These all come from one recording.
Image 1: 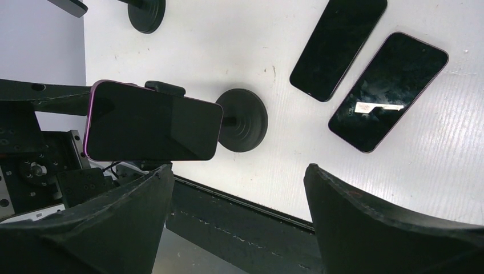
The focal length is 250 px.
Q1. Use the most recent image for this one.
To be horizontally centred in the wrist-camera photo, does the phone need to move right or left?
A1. Right

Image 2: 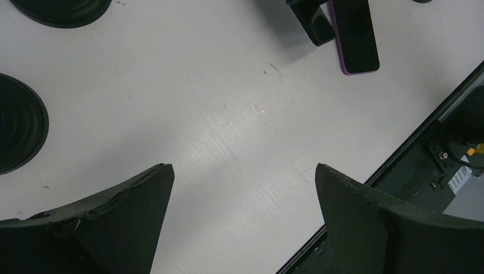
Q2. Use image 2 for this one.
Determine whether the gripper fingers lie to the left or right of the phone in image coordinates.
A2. Left

